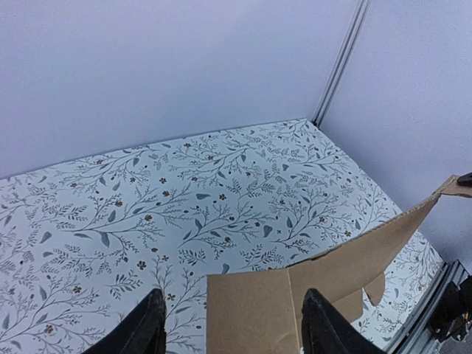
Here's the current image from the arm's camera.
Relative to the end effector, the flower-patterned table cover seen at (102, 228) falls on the left.
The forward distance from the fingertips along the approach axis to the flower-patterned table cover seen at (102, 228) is 29.2 cm.
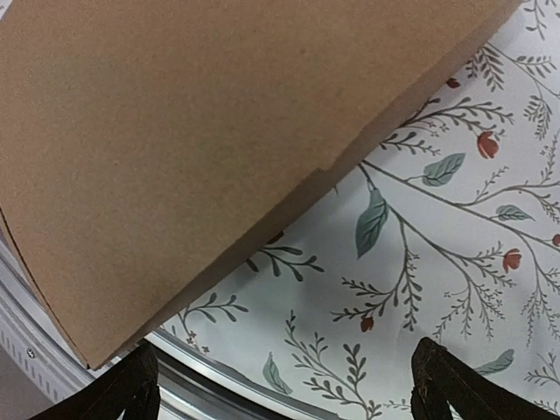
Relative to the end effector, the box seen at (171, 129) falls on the left.
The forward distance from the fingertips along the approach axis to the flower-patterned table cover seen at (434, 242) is 4.0 cm.
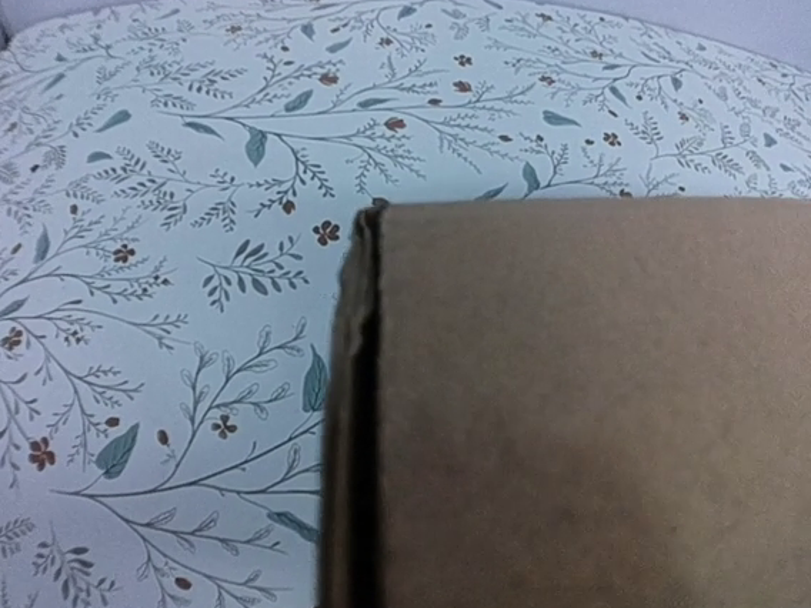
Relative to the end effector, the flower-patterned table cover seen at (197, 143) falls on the left.
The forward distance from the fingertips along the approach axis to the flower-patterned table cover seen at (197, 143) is 24.9 cm.
